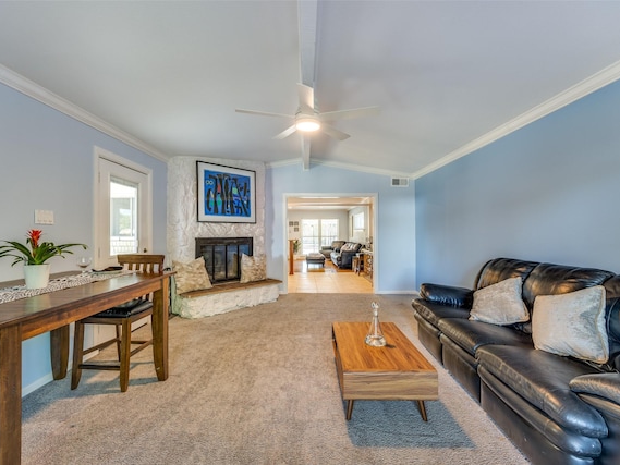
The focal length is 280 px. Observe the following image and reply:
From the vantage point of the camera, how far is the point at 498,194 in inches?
131

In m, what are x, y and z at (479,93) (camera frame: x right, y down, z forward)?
(1.53, -1.26, 2.56)

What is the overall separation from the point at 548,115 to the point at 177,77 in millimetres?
3388

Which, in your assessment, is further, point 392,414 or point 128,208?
point 128,208

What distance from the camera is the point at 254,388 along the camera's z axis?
2.22 m

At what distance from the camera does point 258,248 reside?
5.36m

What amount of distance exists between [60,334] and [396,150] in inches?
181

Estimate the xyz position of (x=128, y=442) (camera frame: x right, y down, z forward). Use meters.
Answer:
(-1.08, 1.24, 1.63)

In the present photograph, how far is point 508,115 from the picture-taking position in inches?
116

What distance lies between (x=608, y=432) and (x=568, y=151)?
222 cm

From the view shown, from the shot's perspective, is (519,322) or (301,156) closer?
(519,322)

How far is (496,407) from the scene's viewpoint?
1.79 meters

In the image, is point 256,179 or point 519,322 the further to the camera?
point 256,179

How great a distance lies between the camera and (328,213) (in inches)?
527

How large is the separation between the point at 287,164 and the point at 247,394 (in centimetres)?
434

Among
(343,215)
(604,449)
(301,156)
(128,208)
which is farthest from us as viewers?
(343,215)

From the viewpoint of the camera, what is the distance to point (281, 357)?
2755 mm

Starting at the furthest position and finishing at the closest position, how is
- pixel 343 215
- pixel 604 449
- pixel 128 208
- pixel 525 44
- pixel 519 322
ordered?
pixel 343 215 > pixel 128 208 > pixel 519 322 > pixel 525 44 > pixel 604 449

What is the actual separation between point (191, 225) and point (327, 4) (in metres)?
3.75

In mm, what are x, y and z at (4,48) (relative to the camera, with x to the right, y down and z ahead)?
(-2056, -1239, 1842)

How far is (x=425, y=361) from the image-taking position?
1.85m

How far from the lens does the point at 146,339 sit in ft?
10.7

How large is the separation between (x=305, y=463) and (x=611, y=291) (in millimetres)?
2156
